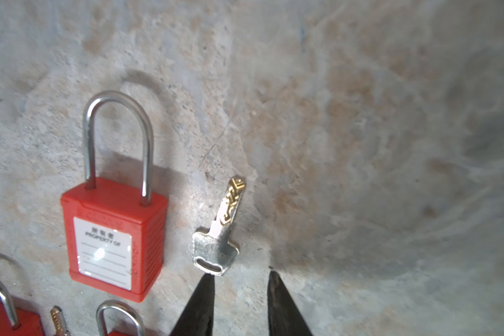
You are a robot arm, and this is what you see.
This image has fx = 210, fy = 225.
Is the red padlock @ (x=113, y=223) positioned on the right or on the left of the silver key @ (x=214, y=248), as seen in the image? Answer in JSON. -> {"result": "left"}
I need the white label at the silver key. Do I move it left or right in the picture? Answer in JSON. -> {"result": "right"}
